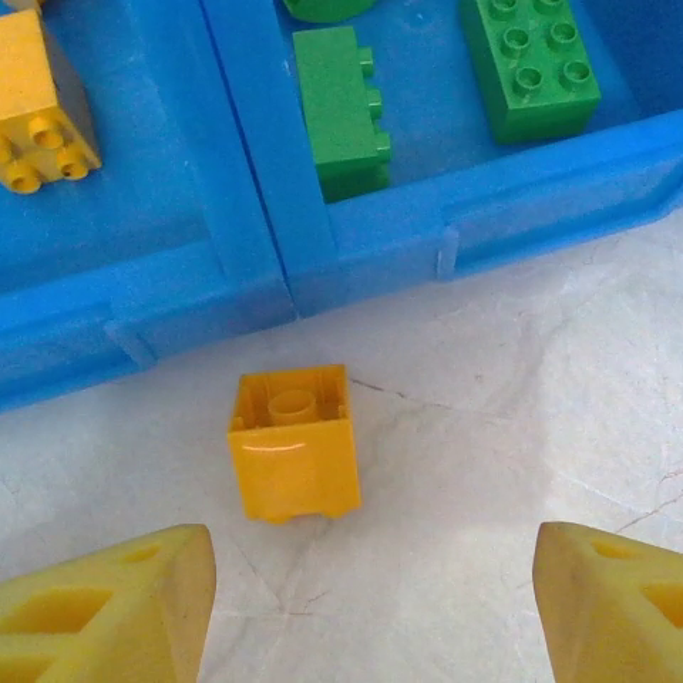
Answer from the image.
If I put my fingers on the right side of the green brick near (528, 56), from the camera's view, are they between the green brick near (528, 56) and the yellow brick near (292, 430)? Answer: no
Is it wrong to say the green brick near (528, 56) isn't to the right of the yellow brick near (292, 430)? Answer: yes
After a horizontal flip (left swapped with right), which half of the image would the part of the blue tray near (60, 288) be in, right or left? Answer: right
If the items were numbered upward starting from the bottom of the picture, which of the green brick near (528, 56) or the yellow brick near (292, 430) gets the larger number? Answer: the green brick
